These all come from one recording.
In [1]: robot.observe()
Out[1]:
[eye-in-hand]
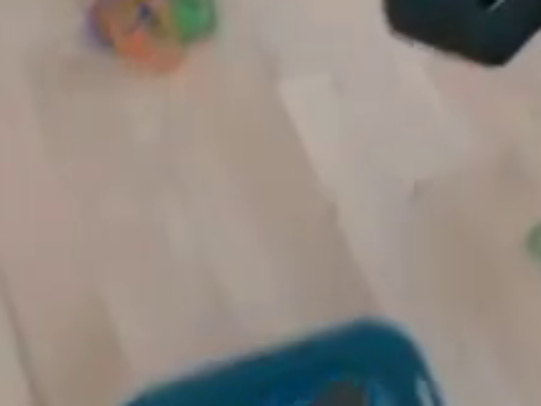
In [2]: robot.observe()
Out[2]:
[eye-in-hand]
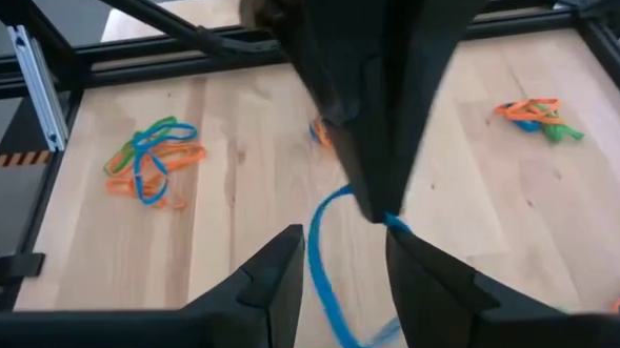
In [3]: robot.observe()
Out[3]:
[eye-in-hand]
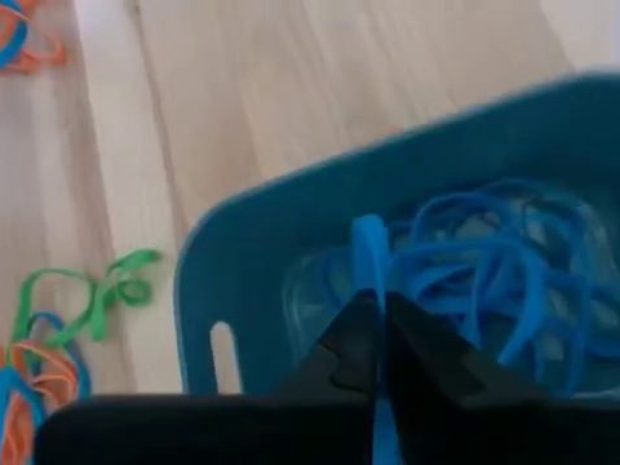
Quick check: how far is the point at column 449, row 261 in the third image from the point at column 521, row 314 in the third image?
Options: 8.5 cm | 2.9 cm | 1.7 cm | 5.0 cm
2.9 cm

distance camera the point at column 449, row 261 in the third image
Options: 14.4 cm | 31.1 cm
14.4 cm

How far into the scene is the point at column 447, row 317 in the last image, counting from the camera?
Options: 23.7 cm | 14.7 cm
14.7 cm

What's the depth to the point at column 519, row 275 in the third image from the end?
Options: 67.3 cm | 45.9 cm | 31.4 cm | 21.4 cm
45.9 cm

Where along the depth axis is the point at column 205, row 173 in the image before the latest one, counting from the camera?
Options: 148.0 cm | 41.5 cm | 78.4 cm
41.5 cm

